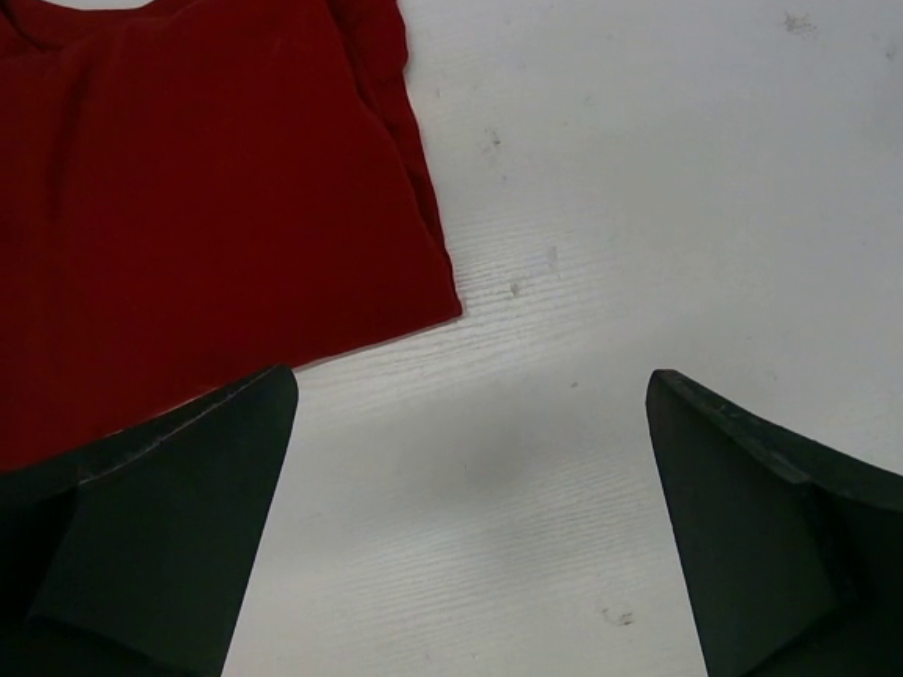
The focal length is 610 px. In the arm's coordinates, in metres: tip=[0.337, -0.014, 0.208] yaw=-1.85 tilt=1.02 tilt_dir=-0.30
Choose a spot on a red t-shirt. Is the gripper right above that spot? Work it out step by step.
Red t-shirt: pixel (219, 207)
Going straight down, the gripper lands at: (472, 388)
Error right in the image ≈ -0.128 m
Error up in the image ≈ 0.090 m
Image right, in the arm's axes = (cos(yaw), sin(yaw)) = (cos(-1.85), sin(-1.85)) = (-0.276, -0.961)
Image up, in the arm's axes = (-sin(yaw), cos(yaw)) = (0.961, -0.276)
Move = error right * image right + error up * image up = -0.128 * (-0.276, -0.961) + 0.090 * (0.961, -0.276) = (0.122, 0.098) m
Goal = tip + move = (0.337, -0.014) + (0.122, 0.098) = (0.459, 0.084) m
Distance to move = sqrt(0.122^2 + 0.098^2) = 0.156 m
Lined up (within 0.02 m)? 0.156 >= 0.02, so no
